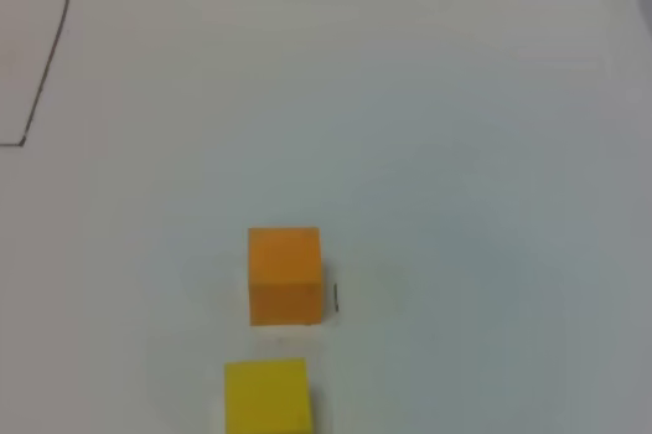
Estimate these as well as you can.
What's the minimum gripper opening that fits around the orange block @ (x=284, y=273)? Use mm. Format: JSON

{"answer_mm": 39}

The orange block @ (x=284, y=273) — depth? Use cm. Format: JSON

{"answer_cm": 39.4}

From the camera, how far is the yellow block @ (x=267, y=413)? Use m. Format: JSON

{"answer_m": 0.347}

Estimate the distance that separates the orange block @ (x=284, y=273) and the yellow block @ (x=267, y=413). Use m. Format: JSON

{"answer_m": 0.082}

